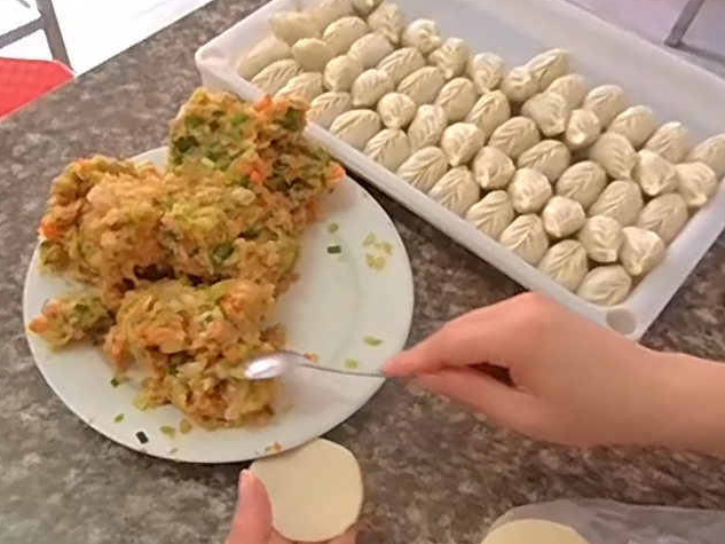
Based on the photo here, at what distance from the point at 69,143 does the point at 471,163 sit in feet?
1.018

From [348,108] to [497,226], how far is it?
146 mm

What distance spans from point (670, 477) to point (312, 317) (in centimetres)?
24.2

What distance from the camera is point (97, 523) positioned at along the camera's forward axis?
371 mm

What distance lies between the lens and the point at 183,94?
0.583 meters

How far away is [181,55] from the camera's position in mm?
607

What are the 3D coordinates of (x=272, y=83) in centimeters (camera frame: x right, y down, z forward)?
(-7.3, -14.4, 54.7)

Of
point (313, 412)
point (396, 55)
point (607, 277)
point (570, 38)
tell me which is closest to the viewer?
point (313, 412)

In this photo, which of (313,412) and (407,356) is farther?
(313,412)

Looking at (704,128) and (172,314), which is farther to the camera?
(704,128)

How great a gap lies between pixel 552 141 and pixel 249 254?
246 millimetres

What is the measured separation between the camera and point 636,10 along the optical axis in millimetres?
2040

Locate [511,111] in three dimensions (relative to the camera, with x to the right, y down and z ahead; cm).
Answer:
(11.0, -12.0, 56.3)

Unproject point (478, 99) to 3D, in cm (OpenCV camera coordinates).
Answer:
(8.5, -12.9, 56.0)

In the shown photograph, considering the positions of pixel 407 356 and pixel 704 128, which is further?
pixel 704 128

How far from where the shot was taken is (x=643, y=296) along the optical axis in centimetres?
45.7

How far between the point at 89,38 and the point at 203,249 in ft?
5.560

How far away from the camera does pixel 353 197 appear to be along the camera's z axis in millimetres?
505

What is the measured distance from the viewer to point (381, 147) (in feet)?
1.667

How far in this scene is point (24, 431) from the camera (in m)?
0.396

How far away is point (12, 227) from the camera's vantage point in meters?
0.485

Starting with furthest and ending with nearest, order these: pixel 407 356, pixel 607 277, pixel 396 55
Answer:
pixel 396 55 > pixel 607 277 > pixel 407 356

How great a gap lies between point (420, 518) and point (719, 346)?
24.3cm
